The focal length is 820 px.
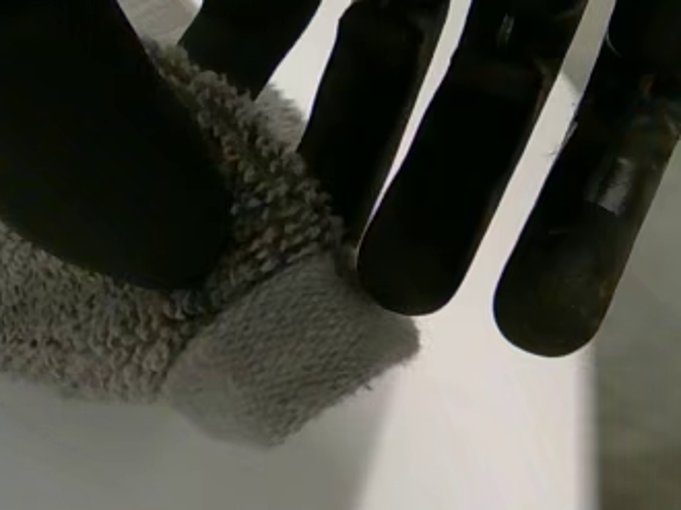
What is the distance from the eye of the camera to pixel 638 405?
776mm

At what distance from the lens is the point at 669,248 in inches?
27.18

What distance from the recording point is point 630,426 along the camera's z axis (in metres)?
0.79

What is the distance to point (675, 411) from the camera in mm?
768
